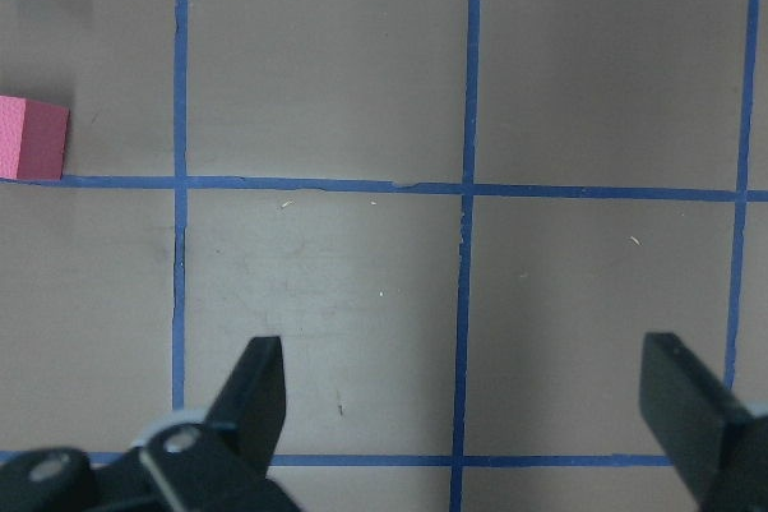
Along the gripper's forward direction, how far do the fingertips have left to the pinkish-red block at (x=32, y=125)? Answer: Close to 290 mm.
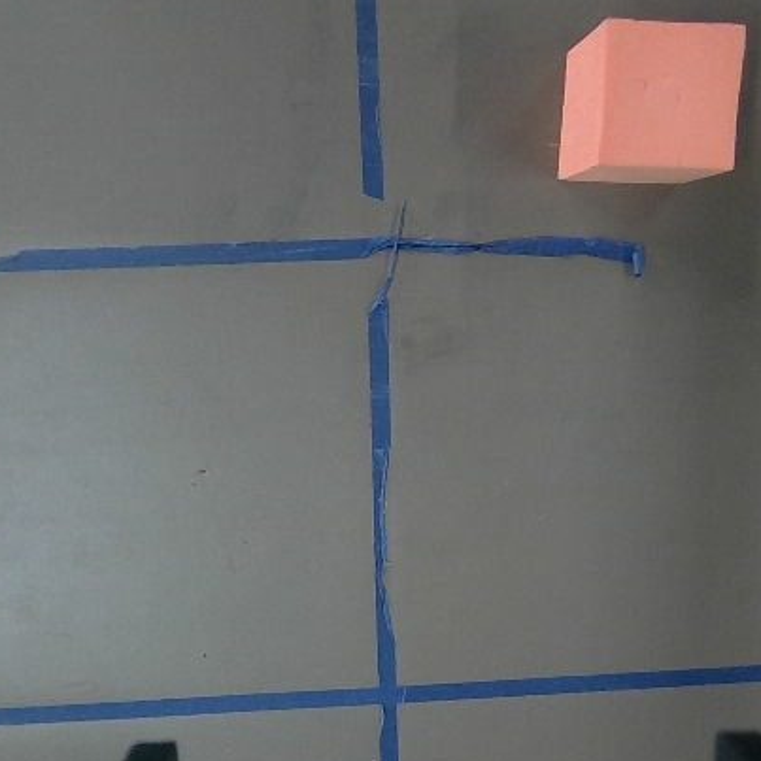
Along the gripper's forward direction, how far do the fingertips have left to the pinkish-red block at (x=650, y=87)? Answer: Close to 231 mm.
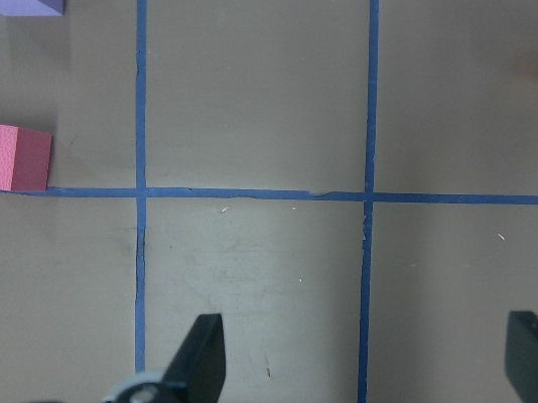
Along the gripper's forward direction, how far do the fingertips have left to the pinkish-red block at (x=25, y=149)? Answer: Close to 292 mm.
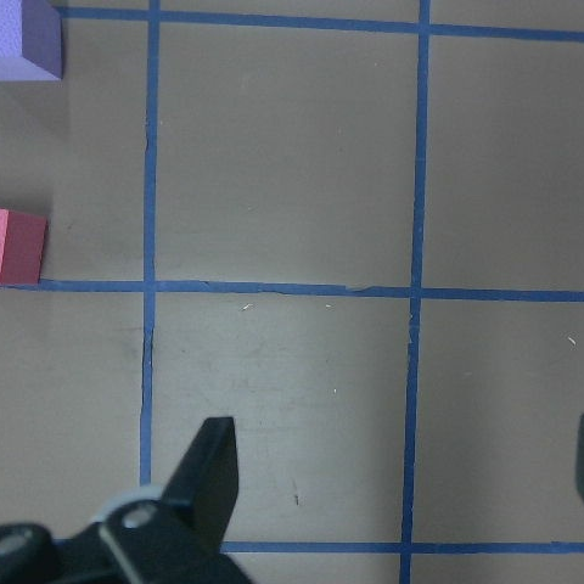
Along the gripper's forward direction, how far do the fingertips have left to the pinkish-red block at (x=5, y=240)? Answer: Close to 290 mm.
